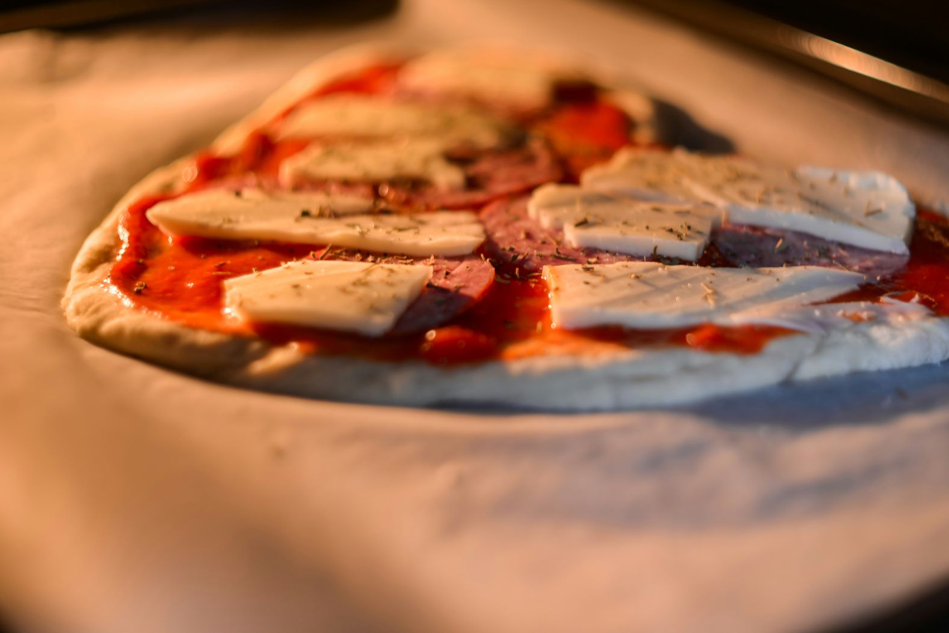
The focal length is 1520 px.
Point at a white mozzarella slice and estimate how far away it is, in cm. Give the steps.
Pixel: (315, 221)
Endpoints: (149, 210), (484, 235)
Apparent span = √((484 - 149)² + (235 - 210)²) = 336 px
Actual span ≈ 9.4 cm
Depth = focal length × actual span / apparent span = 1520 × 9.4 / 336 = 42.5 cm
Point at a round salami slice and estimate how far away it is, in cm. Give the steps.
Pixel: (797, 251)
Endpoints: (712, 240), (903, 263)
Apparent span = √((903 - 712)² + (263 - 240)²) = 192 px
Actual span ≈ 5.3 cm
Depth = focal length × actual span / apparent span = 1520 × 5.3 / 192 = 42.0 cm
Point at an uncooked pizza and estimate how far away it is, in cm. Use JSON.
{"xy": [520, 247], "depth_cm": 42.5}
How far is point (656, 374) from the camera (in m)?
0.379
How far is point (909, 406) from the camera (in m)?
0.381
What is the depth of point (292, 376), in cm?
37.8
